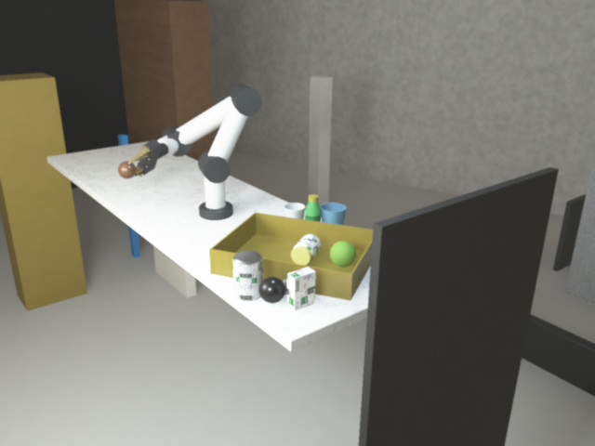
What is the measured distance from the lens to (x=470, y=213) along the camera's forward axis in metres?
1.068

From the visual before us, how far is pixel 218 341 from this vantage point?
9.268 feet

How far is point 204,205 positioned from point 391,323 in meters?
1.067

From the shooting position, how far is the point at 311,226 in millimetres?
1709

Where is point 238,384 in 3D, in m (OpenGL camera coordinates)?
(-0.266, -0.728, -2.517)

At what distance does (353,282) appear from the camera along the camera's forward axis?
4.625 ft

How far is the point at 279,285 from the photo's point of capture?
4.477 feet

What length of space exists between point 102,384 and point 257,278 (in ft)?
4.877

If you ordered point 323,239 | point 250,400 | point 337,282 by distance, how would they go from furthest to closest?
point 250,400 → point 323,239 → point 337,282

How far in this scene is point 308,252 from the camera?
1552 mm

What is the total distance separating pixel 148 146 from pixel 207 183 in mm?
226

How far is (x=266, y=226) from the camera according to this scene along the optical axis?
5.796ft

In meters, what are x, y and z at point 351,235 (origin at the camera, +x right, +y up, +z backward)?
(0.163, -0.038, -1.673)

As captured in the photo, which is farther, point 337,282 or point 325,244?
point 325,244

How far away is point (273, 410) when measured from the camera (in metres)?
2.362

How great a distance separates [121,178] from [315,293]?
4.027ft

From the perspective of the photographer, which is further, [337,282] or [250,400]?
[250,400]

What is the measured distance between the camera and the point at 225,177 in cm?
185.9

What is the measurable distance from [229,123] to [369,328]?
103.3cm

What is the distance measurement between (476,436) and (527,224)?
0.563 metres

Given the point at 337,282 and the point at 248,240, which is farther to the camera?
the point at 248,240

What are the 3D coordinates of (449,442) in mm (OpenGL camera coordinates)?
(358, -519, -1315)

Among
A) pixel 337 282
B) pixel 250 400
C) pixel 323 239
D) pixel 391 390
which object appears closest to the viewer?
pixel 391 390
